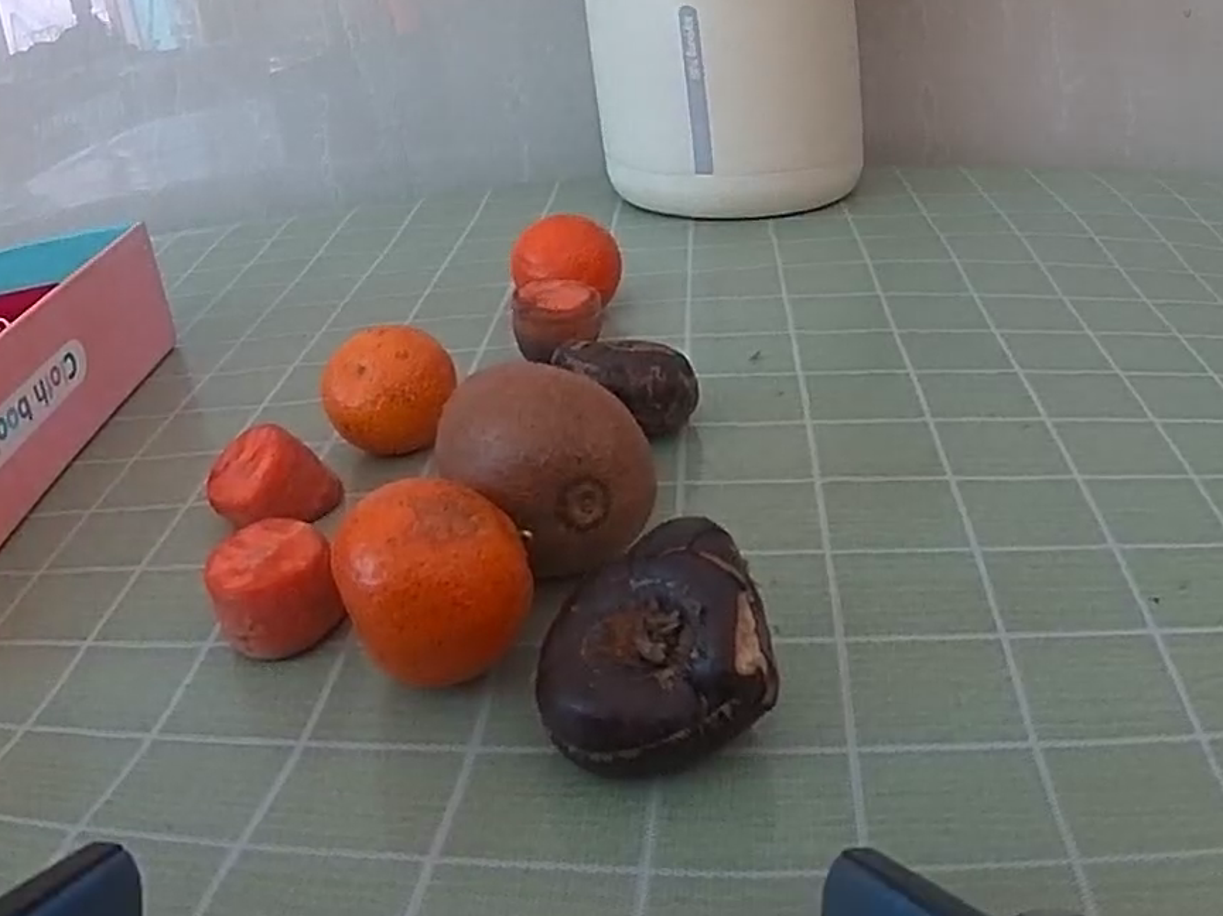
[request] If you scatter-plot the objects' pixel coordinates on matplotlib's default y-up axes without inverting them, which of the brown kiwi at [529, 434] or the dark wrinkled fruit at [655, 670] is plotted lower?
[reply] the brown kiwi
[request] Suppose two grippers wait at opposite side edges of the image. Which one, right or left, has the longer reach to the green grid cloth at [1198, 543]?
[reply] left
